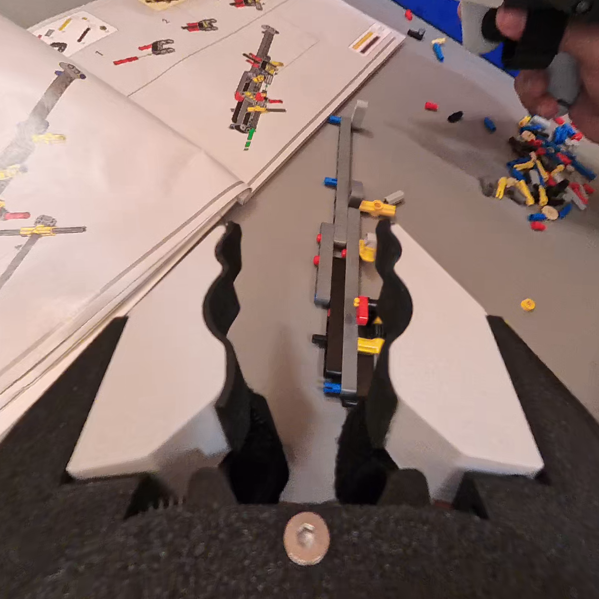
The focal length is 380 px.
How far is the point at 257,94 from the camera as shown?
0.886ft

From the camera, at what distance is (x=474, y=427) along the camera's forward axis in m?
0.069

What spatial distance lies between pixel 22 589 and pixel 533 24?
11.19 inches

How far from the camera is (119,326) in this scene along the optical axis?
9.1 cm

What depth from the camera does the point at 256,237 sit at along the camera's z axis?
0.224m

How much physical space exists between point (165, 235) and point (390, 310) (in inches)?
5.48

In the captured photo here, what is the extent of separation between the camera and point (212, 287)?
4.05 inches

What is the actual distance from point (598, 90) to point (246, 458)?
28.7cm

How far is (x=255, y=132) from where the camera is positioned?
0.254 metres

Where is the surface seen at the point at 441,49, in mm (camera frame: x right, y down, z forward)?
(144, -256, 365)

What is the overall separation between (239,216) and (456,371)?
6.95 inches

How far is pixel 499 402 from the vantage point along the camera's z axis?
7.3 cm

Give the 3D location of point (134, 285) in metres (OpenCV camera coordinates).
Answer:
(-0.081, -0.008, 0.191)

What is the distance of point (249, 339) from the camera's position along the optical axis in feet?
0.649

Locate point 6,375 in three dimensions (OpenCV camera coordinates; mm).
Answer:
(-123, 30, 168)

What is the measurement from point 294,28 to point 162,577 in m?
0.384

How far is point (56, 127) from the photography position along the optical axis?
207 mm
